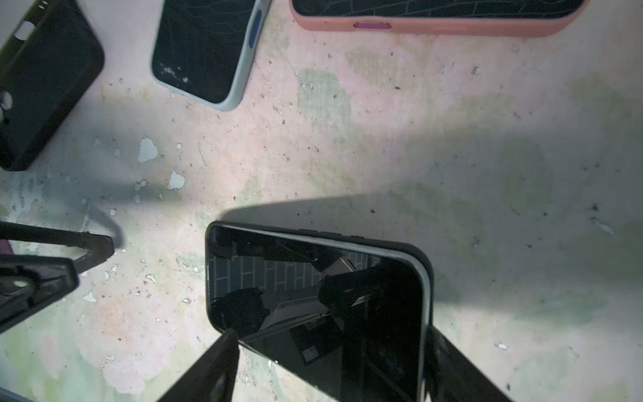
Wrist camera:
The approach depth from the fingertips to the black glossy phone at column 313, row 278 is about 32 mm.
